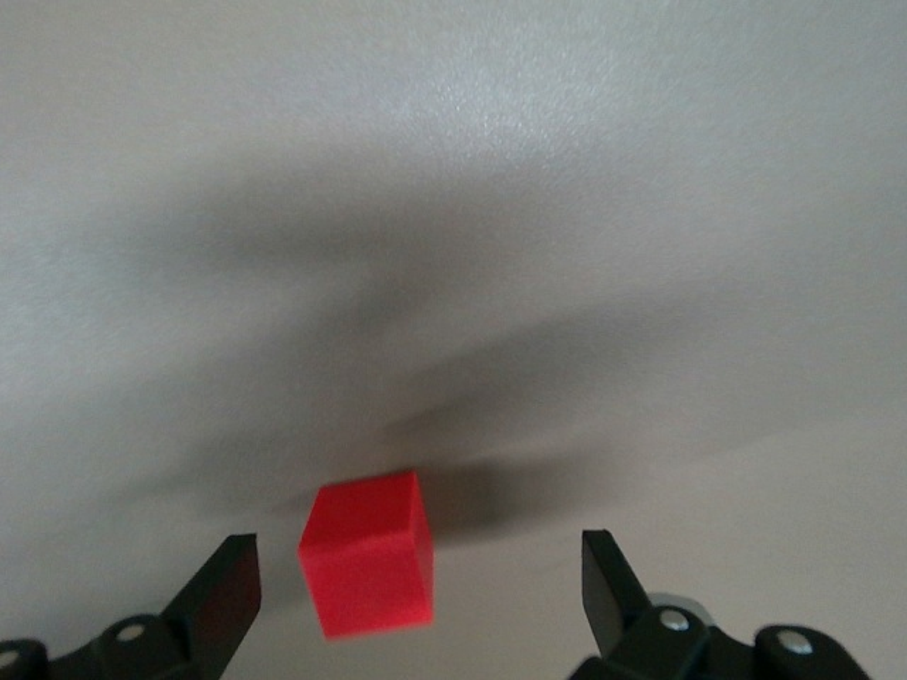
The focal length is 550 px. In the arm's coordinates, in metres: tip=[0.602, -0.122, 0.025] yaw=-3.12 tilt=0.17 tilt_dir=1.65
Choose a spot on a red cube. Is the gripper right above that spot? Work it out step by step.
Red cube: at (366, 560)
Going straight down, the gripper lands at: (420, 541)
Offset right in the image ≈ -0.016 m
Offset up in the image ≈ -0.004 m
Image right, in the arm's axes = (cos(yaw), sin(yaw)) = (cos(-3.12), sin(-3.12)) = (-1.000, -0.022)
Image up, in the arm's axes = (-sin(yaw), cos(yaw)) = (0.022, -1.000)
Move = offset right × image right + offset up × image up = -0.016 × (-1.000, -0.022) + (-0.004) × (0.022, -1.000) = (0.016, 0.004) m
Goal = tip + move = (0.602, -0.122) + (0.016, 0.004) = (0.618, -0.118) m
Length of the move = √(0.016² + 0.004²) = 0.016 m
Lined up (within 0.02 m)? 0.016 < 0.02, so yes
